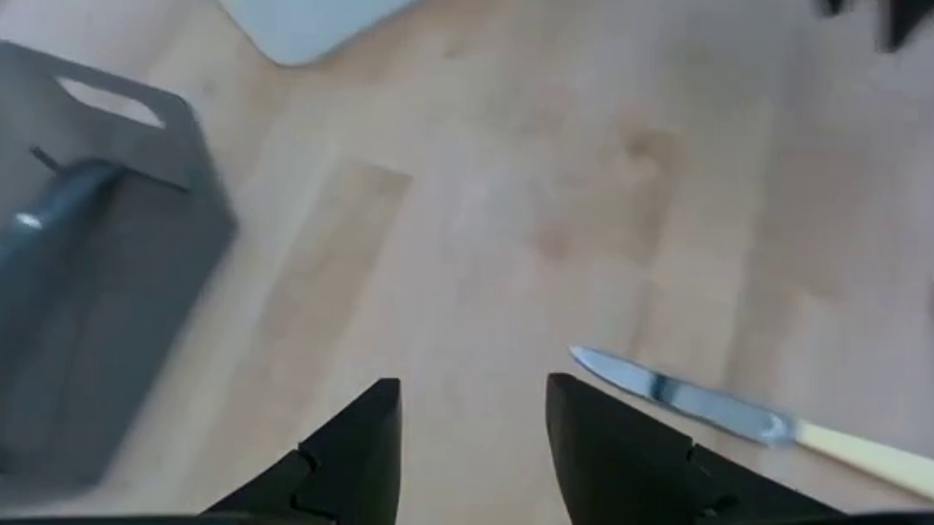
- What move in the plane perpendicular to the gripper's axis makes the tool tip face the cream-handled knife at column 922, row 474 head-on? Answer in millimeters. Count left and down as positive.
= -220, 106
- How far must the end effector move forward until its tips are level with the cream-handled knife at column 922, row 474? Answer in millimeters.
= 113
